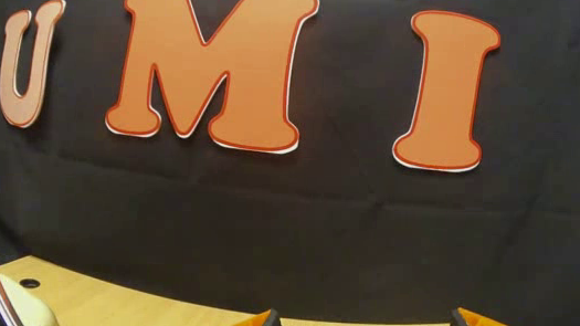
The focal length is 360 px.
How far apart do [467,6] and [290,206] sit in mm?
500

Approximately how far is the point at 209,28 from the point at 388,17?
29.6 centimetres

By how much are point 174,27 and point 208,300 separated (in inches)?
22.19

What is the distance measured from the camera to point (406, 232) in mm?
566

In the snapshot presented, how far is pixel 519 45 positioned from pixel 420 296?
566 mm

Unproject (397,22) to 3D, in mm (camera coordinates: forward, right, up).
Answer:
(515, 166, 262)

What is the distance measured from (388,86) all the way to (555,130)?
339mm

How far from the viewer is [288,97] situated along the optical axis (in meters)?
0.543

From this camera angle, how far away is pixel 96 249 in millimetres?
635

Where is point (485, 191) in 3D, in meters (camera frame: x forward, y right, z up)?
(0.543, 0.336, -0.059)

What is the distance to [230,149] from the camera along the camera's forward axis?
565mm

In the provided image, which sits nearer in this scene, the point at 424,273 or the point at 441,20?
the point at 441,20

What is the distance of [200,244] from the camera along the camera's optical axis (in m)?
0.607

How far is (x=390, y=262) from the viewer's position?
1.903 feet

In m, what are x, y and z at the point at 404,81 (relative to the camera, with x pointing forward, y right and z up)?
(0.528, 0.180, 0.149)

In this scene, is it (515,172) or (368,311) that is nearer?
(515,172)

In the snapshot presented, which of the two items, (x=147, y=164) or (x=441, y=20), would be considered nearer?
(x=441, y=20)

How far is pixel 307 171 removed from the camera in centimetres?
56.1

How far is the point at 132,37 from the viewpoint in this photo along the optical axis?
553mm

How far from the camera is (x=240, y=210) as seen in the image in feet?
1.919

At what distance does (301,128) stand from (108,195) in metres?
0.390
